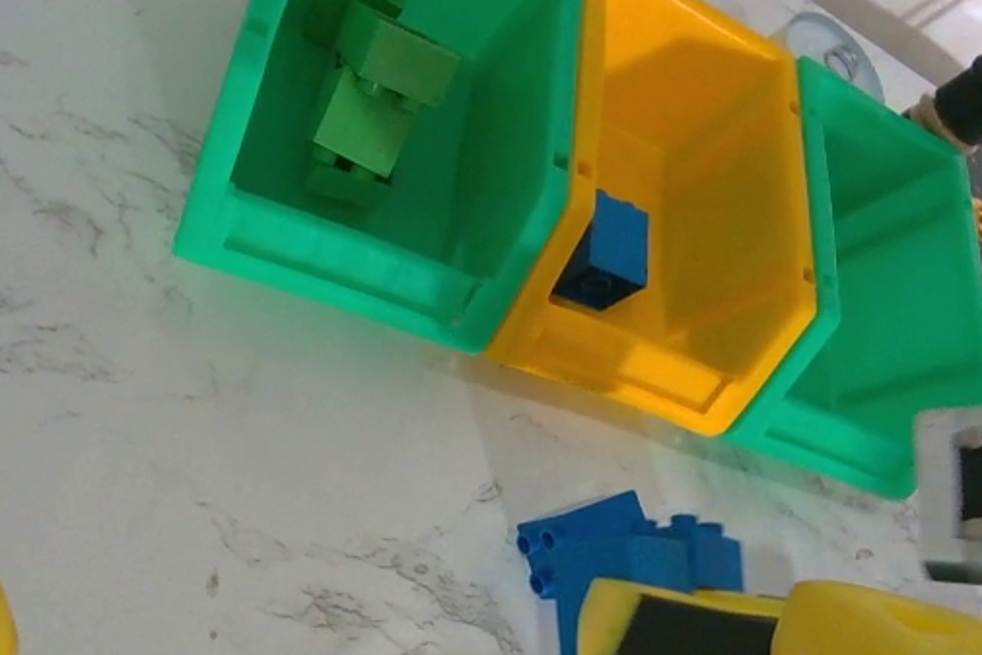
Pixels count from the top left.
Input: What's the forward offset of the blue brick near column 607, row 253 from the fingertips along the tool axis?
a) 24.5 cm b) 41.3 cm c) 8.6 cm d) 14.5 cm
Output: a
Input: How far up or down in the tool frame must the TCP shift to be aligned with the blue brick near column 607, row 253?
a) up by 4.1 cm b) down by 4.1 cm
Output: b
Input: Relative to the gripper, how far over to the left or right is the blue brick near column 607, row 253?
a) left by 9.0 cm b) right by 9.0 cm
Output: b
